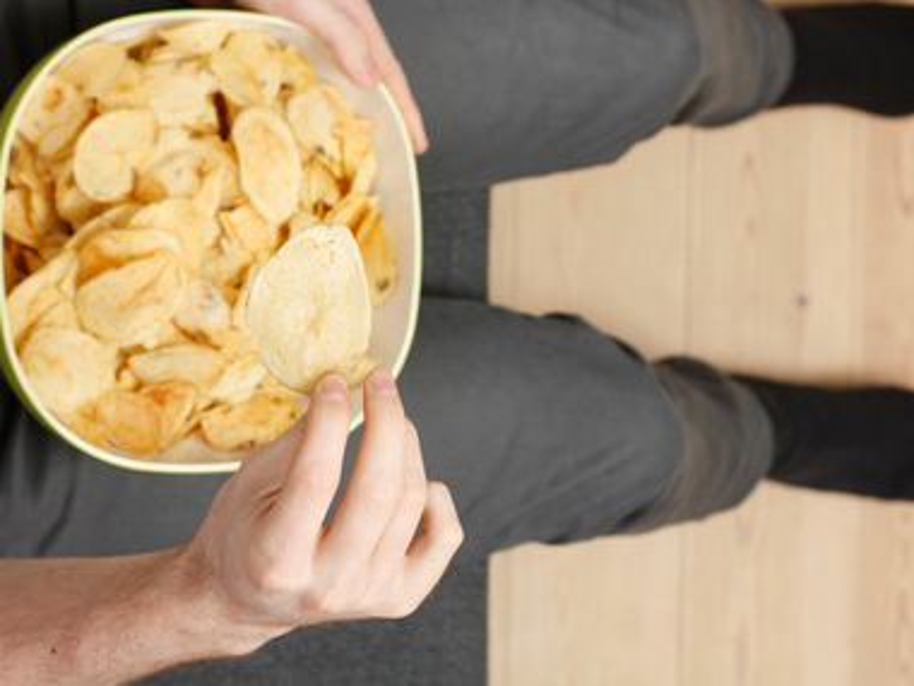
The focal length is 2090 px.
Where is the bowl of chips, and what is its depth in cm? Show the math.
Location: (193, 237)
Edges: (63, 439), (318, 44)
Size in the image = sqrt((318 - 63)**2 + (439 - 44)**2) = 470 px
True size ~ 23.9 cm
Distance from the camera = focal length * true size / size in the image = 2090 * 23.9 / 470 = 106.3 cm
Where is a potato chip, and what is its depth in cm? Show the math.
Location: (311, 306)
Edges: (294, 388), (328, 227)
Size in the image = sqrt((328 - 294)**2 + (388 - 227)**2) = 165 px
True size ~ 7.7 cm
Distance from the camera = focal length * true size / size in the image = 2090 * 7.7 / 165 = 97.5 cm
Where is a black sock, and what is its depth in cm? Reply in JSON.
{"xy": [871, 441], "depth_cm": 173.6}
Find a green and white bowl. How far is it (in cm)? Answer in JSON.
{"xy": [388, 193], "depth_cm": 114.4}
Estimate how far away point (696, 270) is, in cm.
175.1
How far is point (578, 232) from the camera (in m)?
1.720
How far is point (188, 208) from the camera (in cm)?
105.5
